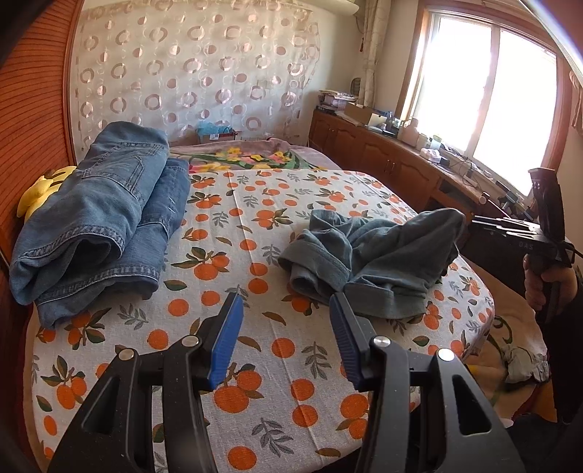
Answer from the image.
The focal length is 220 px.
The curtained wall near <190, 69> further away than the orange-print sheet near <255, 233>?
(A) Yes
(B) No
A
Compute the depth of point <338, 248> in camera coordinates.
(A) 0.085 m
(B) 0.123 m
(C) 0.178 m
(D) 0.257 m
D
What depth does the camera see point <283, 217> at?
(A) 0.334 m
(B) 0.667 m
A
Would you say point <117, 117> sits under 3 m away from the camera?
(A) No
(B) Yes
B
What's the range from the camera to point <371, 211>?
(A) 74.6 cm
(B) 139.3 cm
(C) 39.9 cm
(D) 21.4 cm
C
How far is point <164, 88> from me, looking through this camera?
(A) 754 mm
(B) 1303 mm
B
